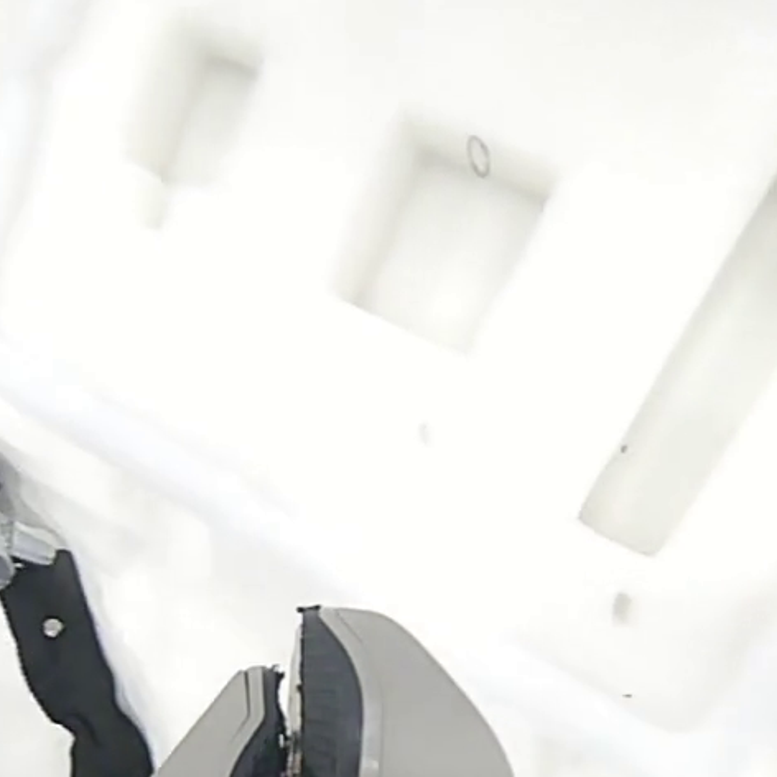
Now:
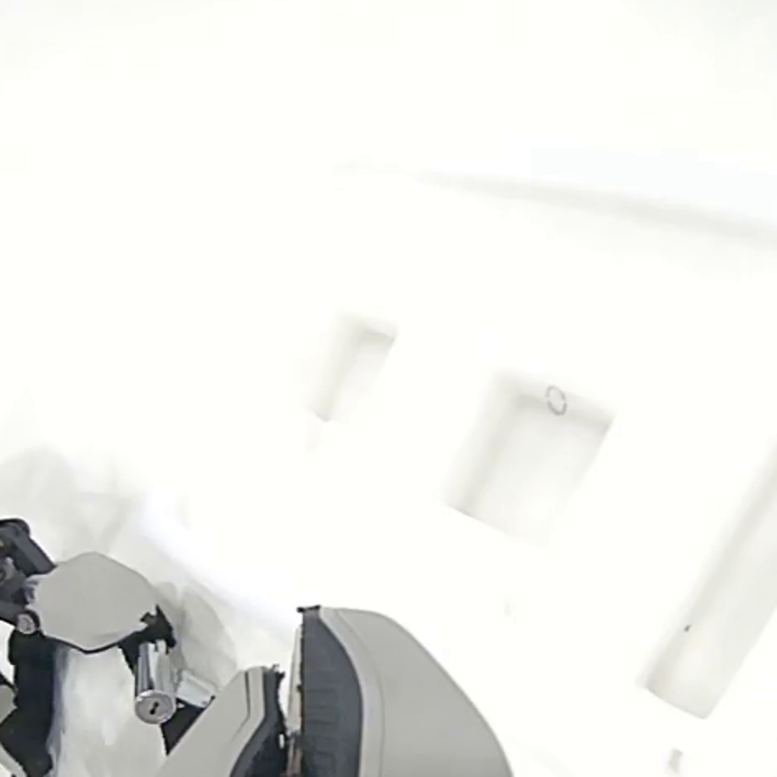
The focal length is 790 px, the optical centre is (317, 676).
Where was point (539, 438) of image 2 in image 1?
[452, 205]
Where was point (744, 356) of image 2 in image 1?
[718, 107]
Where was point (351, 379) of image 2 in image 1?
[198, 128]
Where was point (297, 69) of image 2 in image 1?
out of view
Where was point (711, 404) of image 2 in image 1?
[676, 170]
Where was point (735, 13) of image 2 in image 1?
out of view
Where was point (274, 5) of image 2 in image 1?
out of view
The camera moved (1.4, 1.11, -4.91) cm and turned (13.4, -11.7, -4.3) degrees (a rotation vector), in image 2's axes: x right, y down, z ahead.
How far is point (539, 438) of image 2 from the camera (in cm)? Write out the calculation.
Same point in image 1: (452, 205)
Lens distortion: too large to triangulate
Depth by eye ≈ 27.6 cm
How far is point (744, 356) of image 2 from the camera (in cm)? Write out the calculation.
Same point in image 1: (718, 107)
Lens distortion: too large to triangulate
Depth by eye ≈ 23.2 cm
